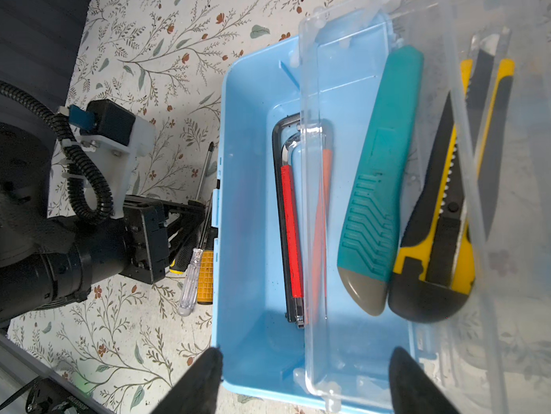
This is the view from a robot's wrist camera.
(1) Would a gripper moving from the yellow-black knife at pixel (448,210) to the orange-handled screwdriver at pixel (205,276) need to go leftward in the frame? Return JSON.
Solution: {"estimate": "yes"}
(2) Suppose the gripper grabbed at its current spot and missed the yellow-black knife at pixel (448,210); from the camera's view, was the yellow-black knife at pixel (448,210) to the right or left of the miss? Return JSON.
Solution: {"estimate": "right"}
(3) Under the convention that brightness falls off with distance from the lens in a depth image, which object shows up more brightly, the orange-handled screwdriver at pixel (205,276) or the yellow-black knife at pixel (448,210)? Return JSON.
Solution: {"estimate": "the yellow-black knife"}
